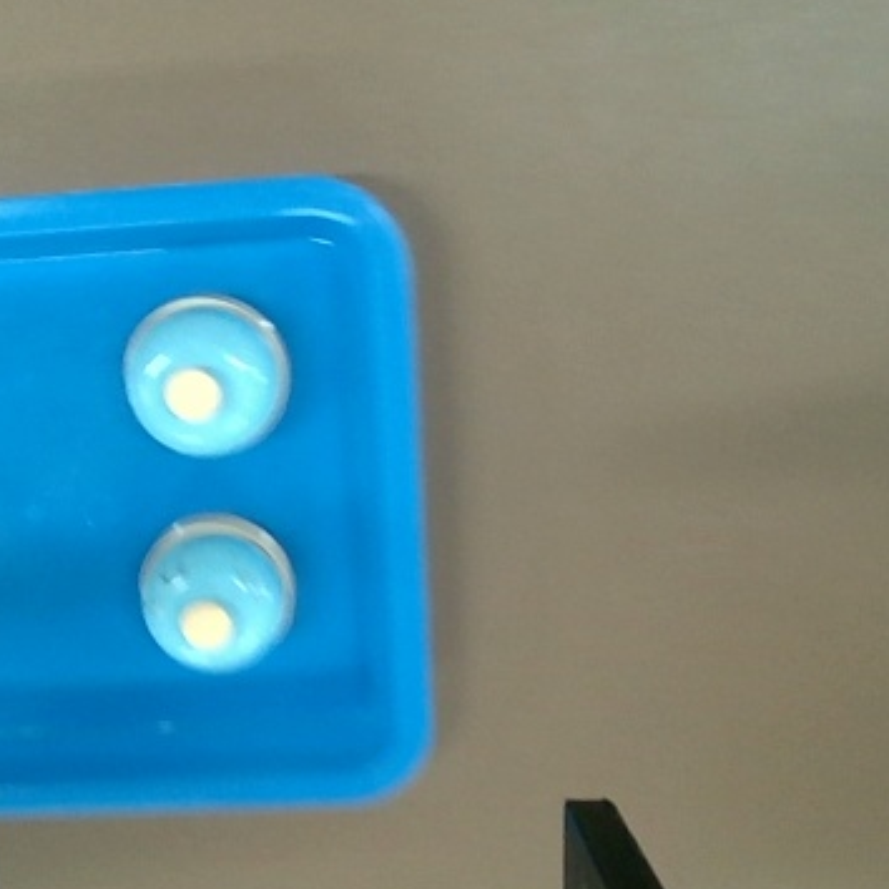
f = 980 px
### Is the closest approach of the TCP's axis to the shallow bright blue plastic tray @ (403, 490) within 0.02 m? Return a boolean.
false

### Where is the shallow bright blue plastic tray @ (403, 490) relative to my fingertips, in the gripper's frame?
right by 0.037 m, up by 0.025 m and forward by 0.222 m

